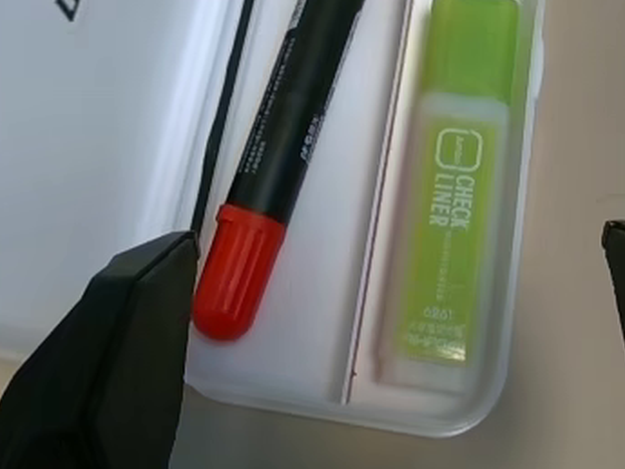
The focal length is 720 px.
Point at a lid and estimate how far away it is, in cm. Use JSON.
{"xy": [471, 37], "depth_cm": 20.3}
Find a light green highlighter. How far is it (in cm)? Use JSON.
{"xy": [441, 303], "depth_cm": 18.3}
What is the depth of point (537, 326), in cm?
18.6
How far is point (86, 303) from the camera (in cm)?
9.6
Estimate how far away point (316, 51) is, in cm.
18.9
